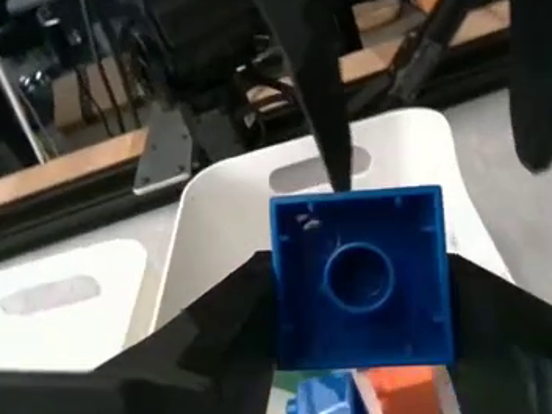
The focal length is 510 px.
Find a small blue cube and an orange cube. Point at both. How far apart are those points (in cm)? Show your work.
Small blue cube: at (362, 274), depth ≈ 9.9 cm
Orange cube: at (404, 385), depth ≈ 19.4 cm
Offset in the image plane ≈ 6.4 cm
Depth offset = 19.4 − 9.9 = 9.5 cm
Total distance = √(offset in the image plane² + depth offset²) = √(6.4² + 9.5²) = 11.5 cm
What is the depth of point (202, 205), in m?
0.267
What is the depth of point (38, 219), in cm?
43.9
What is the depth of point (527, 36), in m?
0.133
